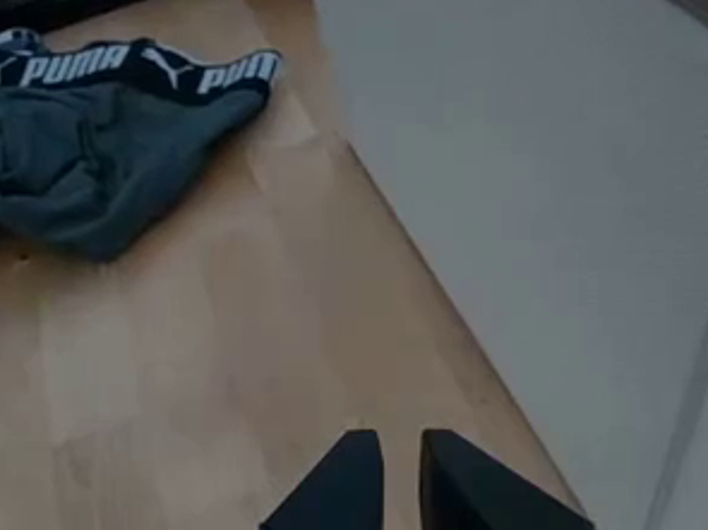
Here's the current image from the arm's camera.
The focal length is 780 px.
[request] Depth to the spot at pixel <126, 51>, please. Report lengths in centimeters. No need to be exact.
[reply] 50 cm.
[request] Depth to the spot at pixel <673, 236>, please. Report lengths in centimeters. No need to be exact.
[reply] 16 cm.
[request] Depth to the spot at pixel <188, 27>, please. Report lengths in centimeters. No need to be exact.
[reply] 58 cm.
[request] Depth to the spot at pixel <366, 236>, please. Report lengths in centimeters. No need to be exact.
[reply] 40 cm.
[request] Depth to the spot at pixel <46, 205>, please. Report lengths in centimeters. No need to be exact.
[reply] 41 cm.
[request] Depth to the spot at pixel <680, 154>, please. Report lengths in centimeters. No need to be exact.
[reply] 15 cm.
